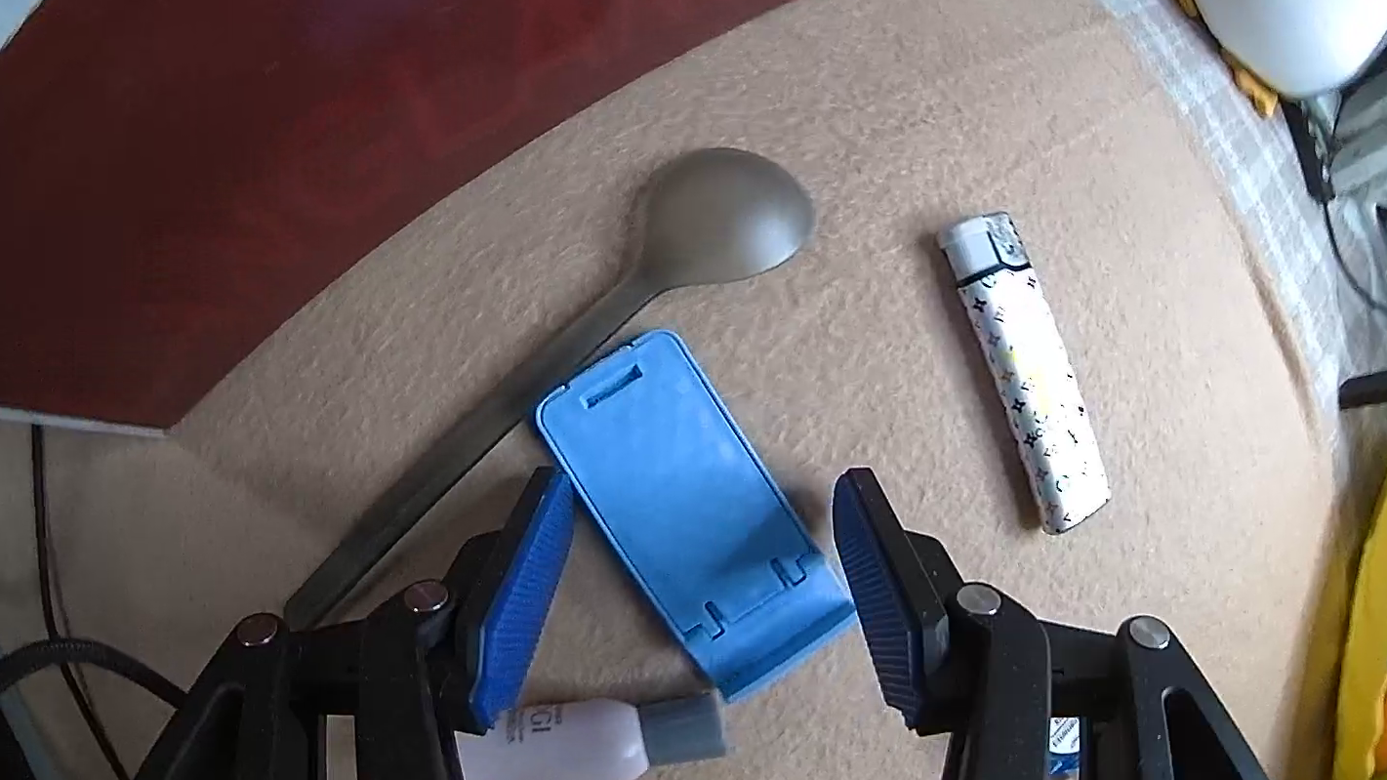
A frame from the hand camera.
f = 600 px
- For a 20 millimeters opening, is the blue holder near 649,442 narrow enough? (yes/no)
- no
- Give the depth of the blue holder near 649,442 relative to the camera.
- Maybe 12.2 centimeters.
